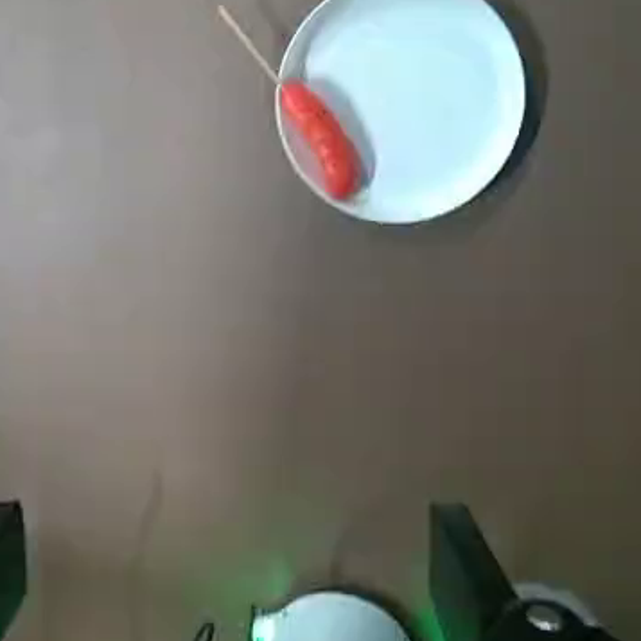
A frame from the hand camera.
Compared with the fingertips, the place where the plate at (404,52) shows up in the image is higher.
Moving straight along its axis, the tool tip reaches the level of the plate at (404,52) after 393 mm.
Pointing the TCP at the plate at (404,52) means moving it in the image up.
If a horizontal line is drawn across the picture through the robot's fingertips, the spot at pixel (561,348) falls above it.
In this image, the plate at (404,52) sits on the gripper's right.
